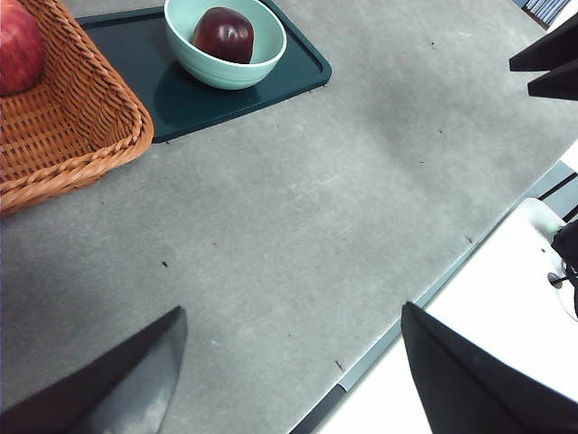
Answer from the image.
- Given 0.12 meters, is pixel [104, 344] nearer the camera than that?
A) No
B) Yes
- A
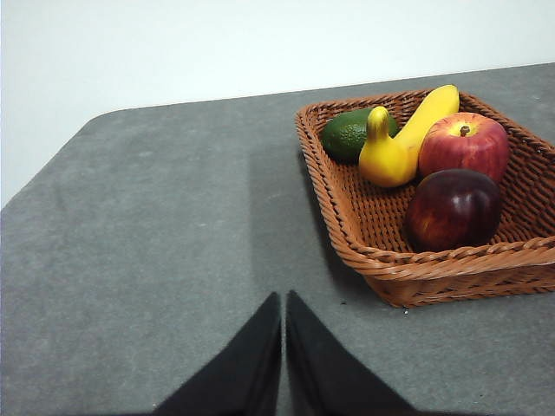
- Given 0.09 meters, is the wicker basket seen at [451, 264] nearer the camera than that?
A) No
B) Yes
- A
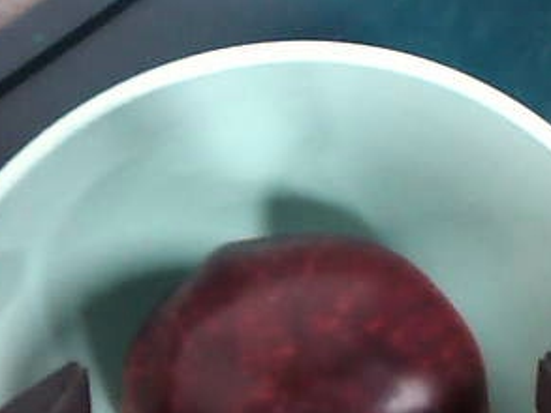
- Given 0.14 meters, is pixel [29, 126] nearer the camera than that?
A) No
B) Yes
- A
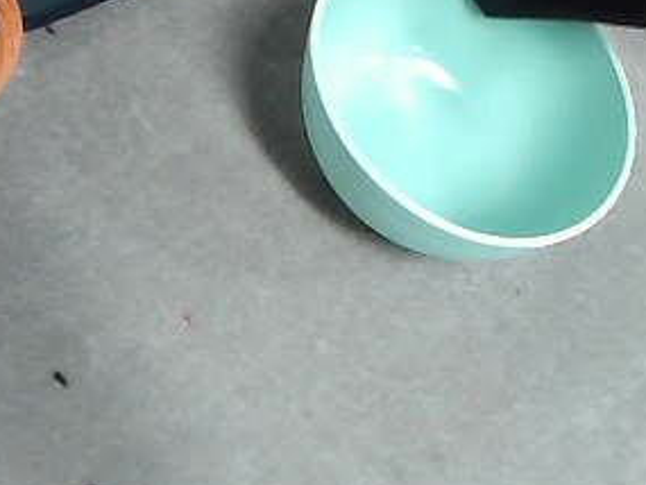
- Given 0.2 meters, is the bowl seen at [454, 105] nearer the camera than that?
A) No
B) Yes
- A
